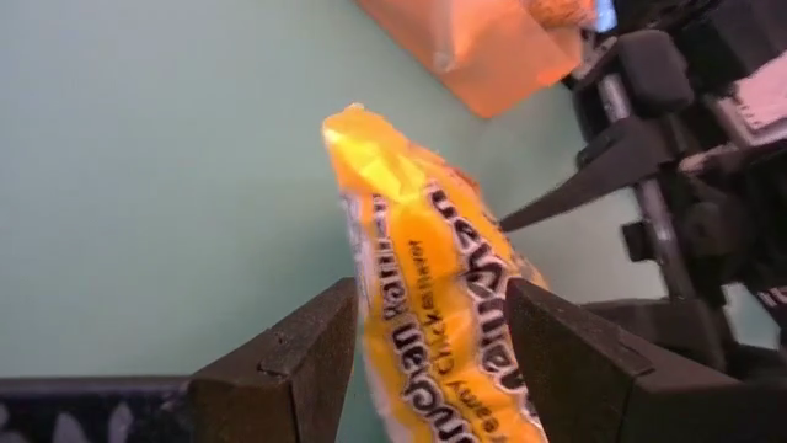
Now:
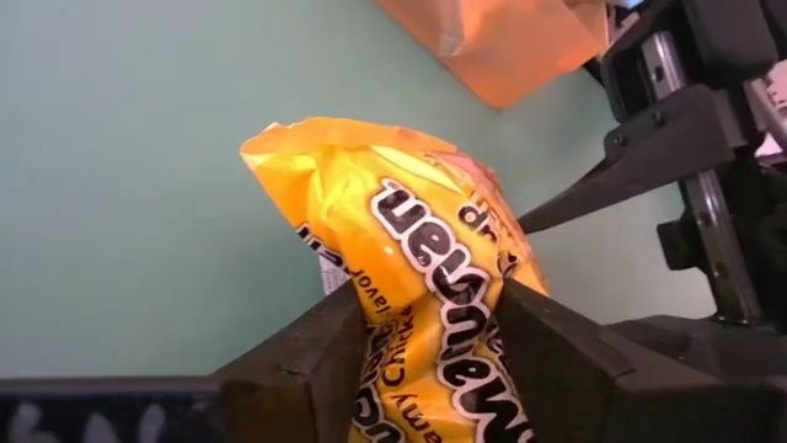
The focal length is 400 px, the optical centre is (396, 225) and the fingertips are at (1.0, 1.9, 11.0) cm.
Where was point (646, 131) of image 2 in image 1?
[599, 150]
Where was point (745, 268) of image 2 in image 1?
[681, 257]
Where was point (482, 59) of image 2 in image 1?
[471, 74]
